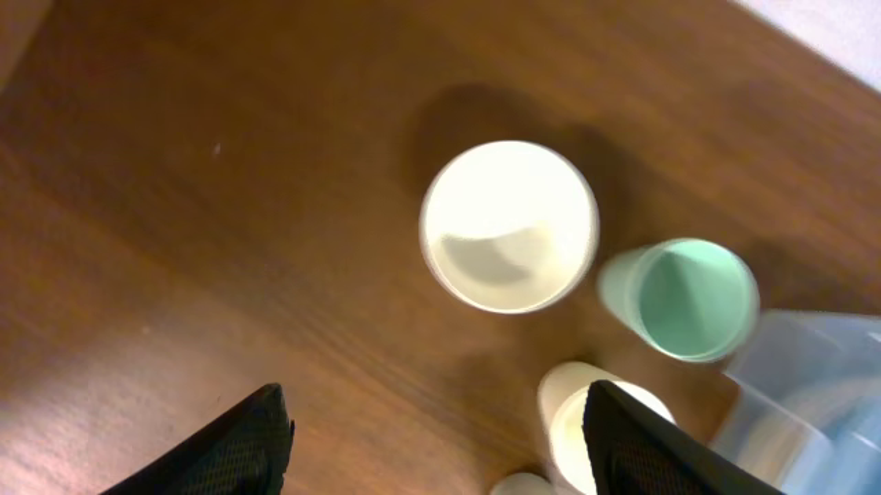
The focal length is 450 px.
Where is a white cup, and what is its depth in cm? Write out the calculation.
Position in the image: (510, 220)
Endpoints: (509, 142), (509, 312)
Span in pixels = 312 - 142 = 170 px
Physical span ≈ 12.5 cm
Depth = focal length * physical span / span in pixels = 450 * 12.5 / 170 = 33.1 cm
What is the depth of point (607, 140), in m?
0.361
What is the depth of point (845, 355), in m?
0.347
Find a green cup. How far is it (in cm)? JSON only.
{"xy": [677, 286], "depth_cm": 34.1}
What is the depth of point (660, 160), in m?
0.362
